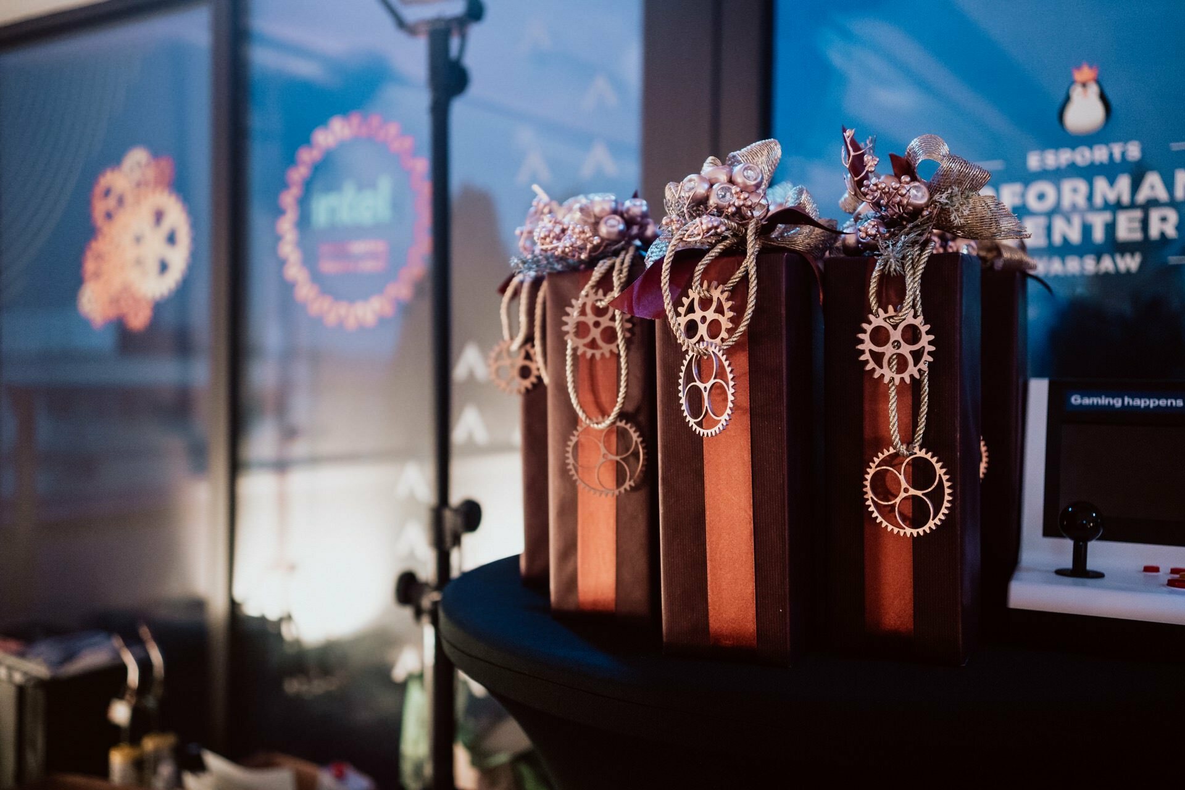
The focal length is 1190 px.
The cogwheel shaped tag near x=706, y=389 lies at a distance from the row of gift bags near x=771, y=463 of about 8.8 cm.
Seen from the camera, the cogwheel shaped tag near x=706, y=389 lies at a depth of 105.3 cm.
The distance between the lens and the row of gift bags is 102.9 cm.
